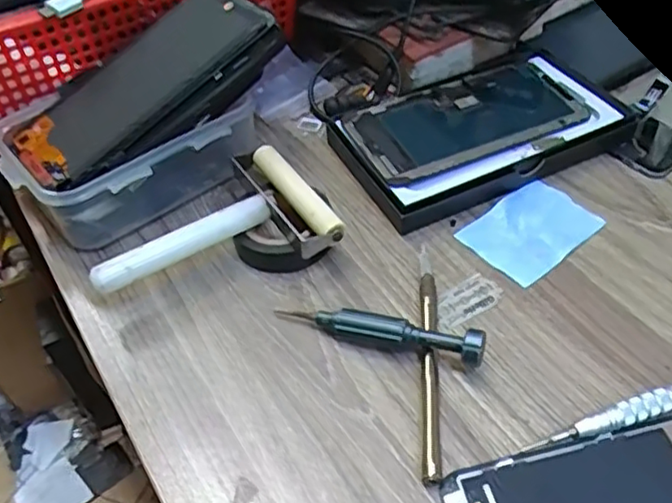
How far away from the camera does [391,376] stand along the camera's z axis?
31.2 cm

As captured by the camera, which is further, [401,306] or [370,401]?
[401,306]

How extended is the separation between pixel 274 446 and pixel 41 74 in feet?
0.88

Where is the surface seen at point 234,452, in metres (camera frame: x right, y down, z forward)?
(-0.045, 0.090, 0.290)

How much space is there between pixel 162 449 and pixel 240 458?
3.6 cm

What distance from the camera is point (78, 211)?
1.144 feet

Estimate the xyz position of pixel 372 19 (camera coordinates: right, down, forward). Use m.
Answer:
(0.026, -0.163, 0.453)

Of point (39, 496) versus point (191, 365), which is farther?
point (39, 496)

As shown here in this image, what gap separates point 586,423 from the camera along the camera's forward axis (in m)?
0.28

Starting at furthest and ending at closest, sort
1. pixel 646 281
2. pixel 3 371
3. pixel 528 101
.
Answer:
pixel 3 371, pixel 528 101, pixel 646 281

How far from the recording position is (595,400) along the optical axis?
30.0 centimetres

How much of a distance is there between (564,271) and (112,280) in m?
0.24

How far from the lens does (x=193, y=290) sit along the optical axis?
35.1 centimetres

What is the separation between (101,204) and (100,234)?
24 millimetres

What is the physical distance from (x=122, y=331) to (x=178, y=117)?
11.9 centimetres

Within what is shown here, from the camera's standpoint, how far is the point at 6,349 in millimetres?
962

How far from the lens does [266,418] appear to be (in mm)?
302

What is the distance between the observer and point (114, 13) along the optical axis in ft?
1.26

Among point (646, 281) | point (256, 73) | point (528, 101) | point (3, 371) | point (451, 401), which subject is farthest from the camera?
point (3, 371)

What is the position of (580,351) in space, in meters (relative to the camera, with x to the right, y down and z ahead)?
(0.122, 0.050, 0.318)

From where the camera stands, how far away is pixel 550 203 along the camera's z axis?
0.38 meters

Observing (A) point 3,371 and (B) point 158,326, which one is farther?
(A) point 3,371

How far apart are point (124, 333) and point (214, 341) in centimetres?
5.0
